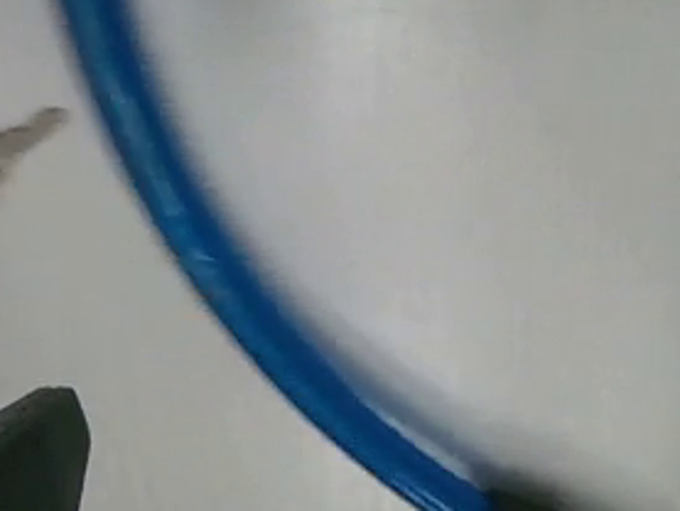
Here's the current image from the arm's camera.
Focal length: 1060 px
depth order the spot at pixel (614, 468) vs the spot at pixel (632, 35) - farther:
The spot at pixel (614, 468)
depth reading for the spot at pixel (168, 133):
22 centimeters
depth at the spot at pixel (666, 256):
22 centimeters
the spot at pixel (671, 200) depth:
21 centimeters
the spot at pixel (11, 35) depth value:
21 centimeters
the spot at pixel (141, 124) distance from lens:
21 centimeters
